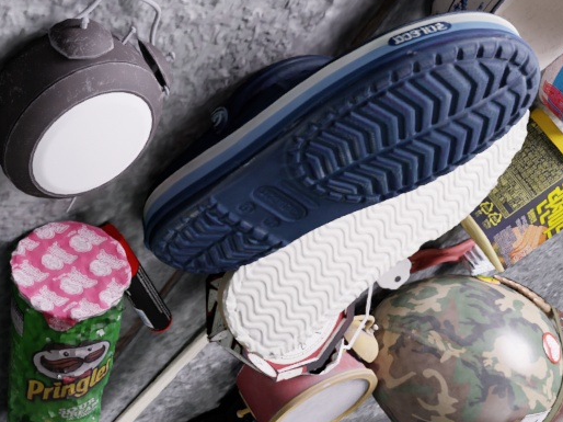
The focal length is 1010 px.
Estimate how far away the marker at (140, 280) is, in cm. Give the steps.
Edge pixels: (100, 225), (165, 330)
Actual size across the view ~ 8.6 cm
Size in the image = sqrt((165 - 100)**2 + (330 - 225)**2) = 123 px
Depth = focal length * actual size / size in the image = 1010 * 8.6 / 123 = 70.6 cm
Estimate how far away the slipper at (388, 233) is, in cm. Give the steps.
Edge pixels: (222, 300), (527, 133)
Actual size across the view ~ 24.3 cm
Size in the image = sqrt((527 - 222)**2 + (300 - 133)**2) = 348 px
Depth = focal length * actual size / size in the image = 1010 * 24.3 / 348 = 70.5 cm
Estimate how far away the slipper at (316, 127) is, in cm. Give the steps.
Edge pixels: (143, 223), (531, 49)
Actual size across the view ~ 25.2 cm
Size in the image = sqrt((531 - 143)**2 + (223 - 49)**2) = 425 px
Depth = focal length * actual size / size in the image = 1010 * 25.2 / 425 = 59.9 cm
